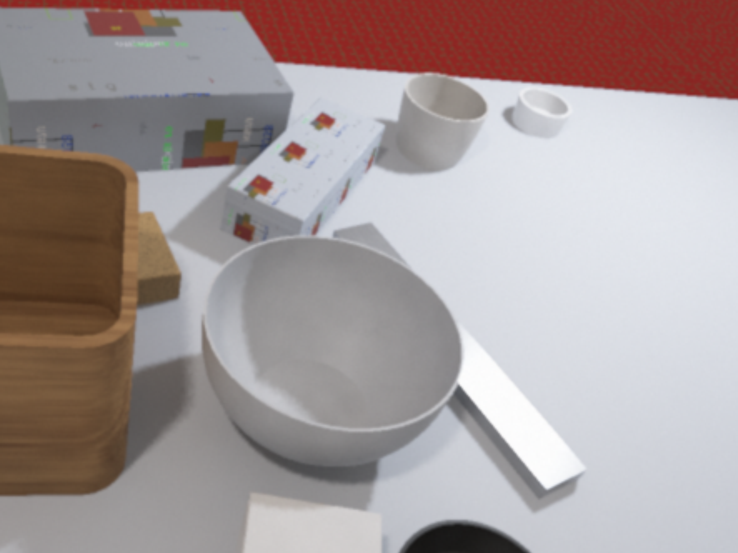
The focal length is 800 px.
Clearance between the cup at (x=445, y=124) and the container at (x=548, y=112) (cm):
7.9 centimetres
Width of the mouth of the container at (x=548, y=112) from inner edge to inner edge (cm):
4.4 centimetres
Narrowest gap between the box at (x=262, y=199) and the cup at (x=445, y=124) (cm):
2.8 centimetres
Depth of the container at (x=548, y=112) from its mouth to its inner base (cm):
1.8 centimetres
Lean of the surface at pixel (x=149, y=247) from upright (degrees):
90 degrees
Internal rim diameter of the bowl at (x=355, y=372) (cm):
13.4 centimetres
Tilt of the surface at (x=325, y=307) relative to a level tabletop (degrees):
58 degrees
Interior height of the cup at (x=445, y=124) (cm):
4.8 centimetres
